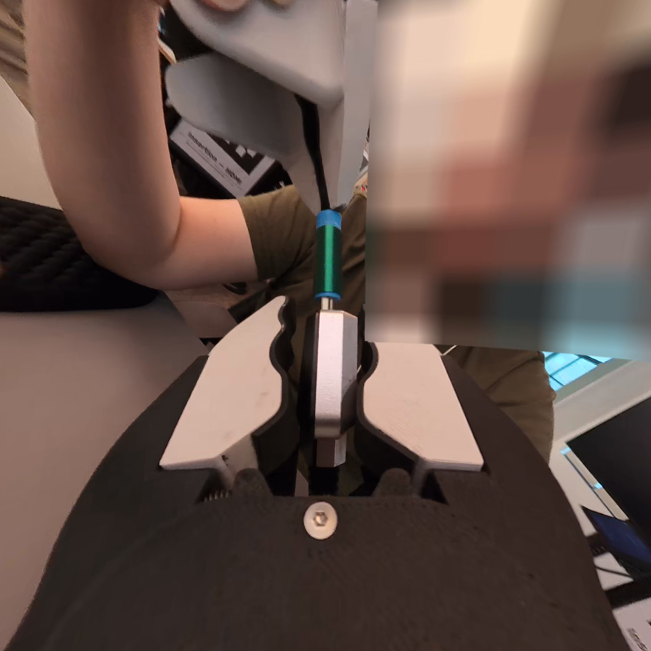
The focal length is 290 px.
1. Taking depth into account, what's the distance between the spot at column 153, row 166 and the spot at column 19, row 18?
397.9 cm.
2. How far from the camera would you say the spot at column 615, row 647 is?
4.0 cm.
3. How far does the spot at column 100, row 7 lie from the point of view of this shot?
13.9 cm.
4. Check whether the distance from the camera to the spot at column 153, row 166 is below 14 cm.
No.
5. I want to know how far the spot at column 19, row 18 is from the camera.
233.6 cm.
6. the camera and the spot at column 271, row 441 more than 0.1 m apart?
No.
